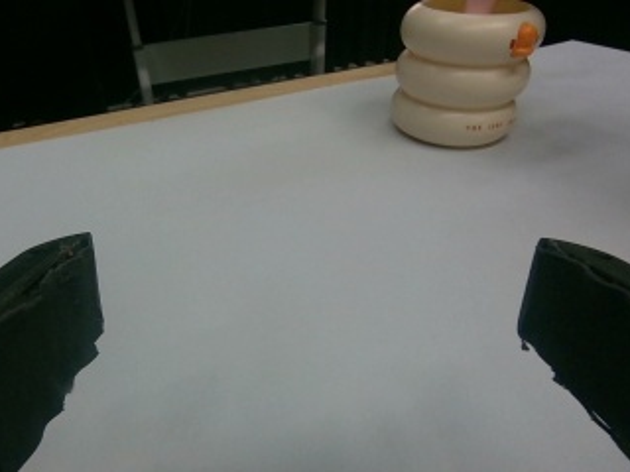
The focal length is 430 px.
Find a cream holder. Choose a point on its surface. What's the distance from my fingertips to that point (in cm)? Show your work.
Where the fingertips would meet: pixel (306, 264), depth ≈ 11.4 cm
Cream holder: pixel (461, 61), depth ≈ 30.8 cm
Ahead = object depth - fingertip depth = 30.8 - 11.4 = 19.4 cm
Right of the fingertips ≈ 13.0 cm
Down from the fingertips ≈ -13.4 cm
Total distance = √(ahead² + right² + down²) = √(19.4² + 13.0² + (-13.4)²) = 26.9 cm
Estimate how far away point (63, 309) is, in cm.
7.5
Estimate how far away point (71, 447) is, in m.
0.164
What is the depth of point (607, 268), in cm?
7.2
